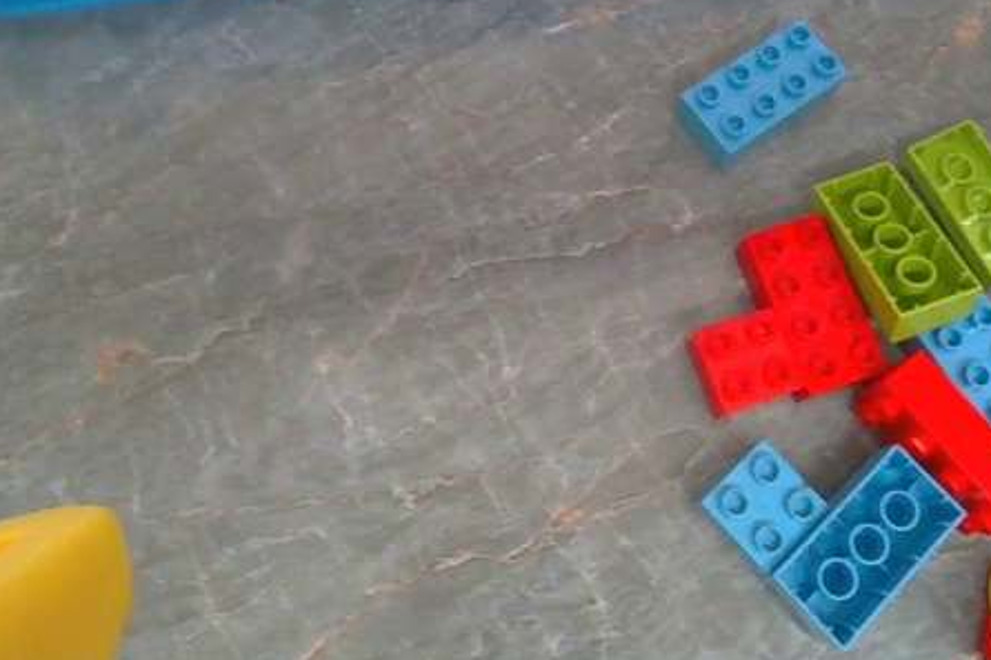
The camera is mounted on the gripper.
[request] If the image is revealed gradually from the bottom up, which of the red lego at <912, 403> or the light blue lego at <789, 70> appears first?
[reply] the red lego
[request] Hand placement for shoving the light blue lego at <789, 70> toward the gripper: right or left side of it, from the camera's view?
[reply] right
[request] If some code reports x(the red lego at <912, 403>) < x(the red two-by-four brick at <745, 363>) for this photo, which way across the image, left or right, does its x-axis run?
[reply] left
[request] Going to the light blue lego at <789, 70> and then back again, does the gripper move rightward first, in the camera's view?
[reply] yes
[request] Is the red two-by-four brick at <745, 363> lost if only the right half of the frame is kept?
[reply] no
